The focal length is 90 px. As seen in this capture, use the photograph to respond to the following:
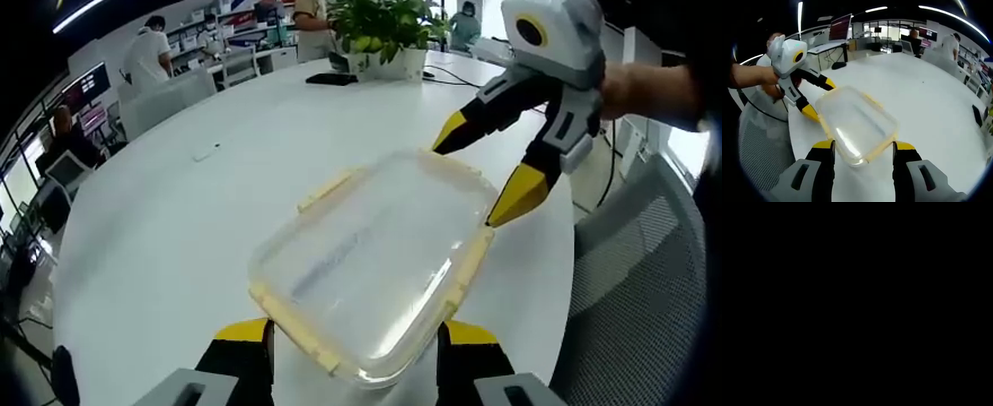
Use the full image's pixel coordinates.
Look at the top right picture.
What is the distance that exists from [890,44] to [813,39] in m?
4.47

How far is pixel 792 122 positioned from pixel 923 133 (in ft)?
1.31

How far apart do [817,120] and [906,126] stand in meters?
0.21

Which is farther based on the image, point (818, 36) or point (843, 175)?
point (818, 36)

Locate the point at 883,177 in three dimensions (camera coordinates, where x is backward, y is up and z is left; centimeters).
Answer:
(-12.5, -14.7, -4.2)

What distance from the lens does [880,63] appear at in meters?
0.55

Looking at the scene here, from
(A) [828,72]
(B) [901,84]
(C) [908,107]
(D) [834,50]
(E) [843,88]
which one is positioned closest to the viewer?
(E) [843,88]

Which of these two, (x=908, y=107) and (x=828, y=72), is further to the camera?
(x=828, y=72)

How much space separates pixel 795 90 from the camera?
141 mm

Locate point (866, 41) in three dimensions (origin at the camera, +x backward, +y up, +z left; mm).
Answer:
(-4128, 3382, -217)

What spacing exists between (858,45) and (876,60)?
451.9 cm

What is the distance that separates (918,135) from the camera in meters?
0.18

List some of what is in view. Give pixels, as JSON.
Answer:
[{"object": "side latch", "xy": [873, 101]}, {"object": "container", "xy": [858, 121]}]

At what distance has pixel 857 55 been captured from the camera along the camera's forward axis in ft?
11.70

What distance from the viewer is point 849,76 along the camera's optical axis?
419mm

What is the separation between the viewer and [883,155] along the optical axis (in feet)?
0.53

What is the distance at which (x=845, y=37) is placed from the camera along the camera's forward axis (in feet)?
1.67

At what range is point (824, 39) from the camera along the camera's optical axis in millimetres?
4098
